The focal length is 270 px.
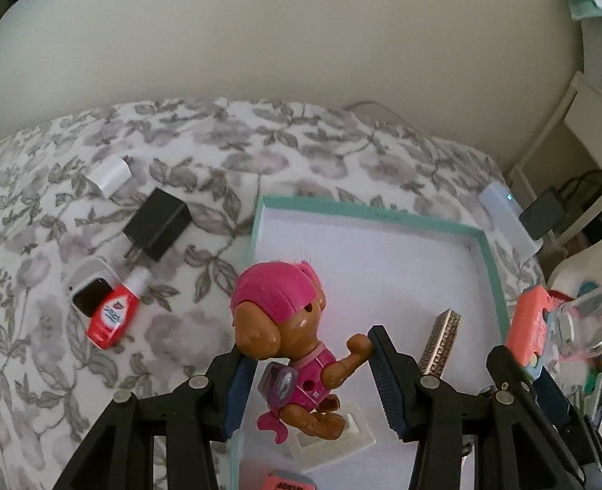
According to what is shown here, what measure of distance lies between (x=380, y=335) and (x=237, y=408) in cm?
6.2

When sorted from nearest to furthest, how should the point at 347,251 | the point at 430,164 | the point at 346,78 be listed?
1. the point at 347,251
2. the point at 430,164
3. the point at 346,78

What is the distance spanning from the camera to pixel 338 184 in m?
0.275

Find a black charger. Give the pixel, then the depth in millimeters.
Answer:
(157, 224), 193 millimeters

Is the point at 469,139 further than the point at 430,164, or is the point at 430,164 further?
the point at 469,139

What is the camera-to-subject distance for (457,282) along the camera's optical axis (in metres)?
0.225

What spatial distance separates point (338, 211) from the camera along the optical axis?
228mm

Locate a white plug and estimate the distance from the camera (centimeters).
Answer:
(109,177), 22.1 centimeters

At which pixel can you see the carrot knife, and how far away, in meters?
(532,326), 0.117 meters

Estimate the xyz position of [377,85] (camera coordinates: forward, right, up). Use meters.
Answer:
(0.354, 0.117, 0.256)

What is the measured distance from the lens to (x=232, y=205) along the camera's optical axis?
24.3 cm

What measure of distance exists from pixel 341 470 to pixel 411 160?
351mm

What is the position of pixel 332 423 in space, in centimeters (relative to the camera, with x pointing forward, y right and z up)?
(9.4, 1.3, -7.5)

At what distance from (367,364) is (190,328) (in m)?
0.134

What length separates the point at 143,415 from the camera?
6.0 centimetres

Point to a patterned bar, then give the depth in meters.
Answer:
(439, 341), 0.171 meters

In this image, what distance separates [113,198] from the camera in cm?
23.3

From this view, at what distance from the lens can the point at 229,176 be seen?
252mm

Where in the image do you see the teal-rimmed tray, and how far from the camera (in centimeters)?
(368, 214), 22.9 centimeters

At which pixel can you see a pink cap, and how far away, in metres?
(275,288), 0.094 metres

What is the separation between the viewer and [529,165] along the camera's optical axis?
37.8 centimetres

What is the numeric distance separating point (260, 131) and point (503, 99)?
42.4 centimetres
